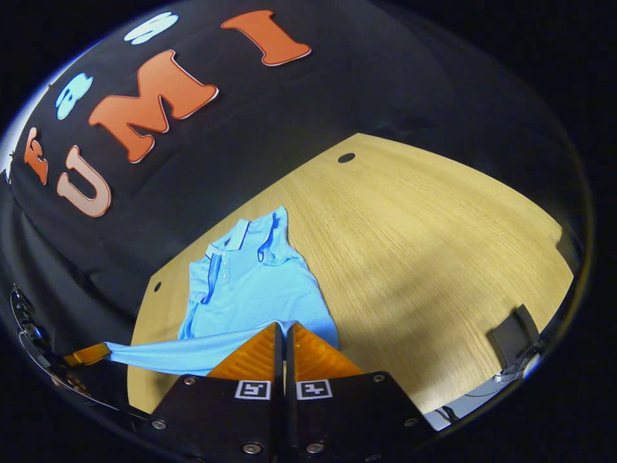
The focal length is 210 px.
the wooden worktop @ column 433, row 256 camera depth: 23.5 cm.
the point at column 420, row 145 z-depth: 60.4 cm.
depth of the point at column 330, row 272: 30.2 cm.
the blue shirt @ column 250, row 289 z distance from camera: 34.6 cm.
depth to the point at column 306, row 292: 29.2 cm.
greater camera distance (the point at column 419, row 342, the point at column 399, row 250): The point at column 399, row 250.
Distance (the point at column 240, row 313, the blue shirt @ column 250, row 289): 5.3 cm.
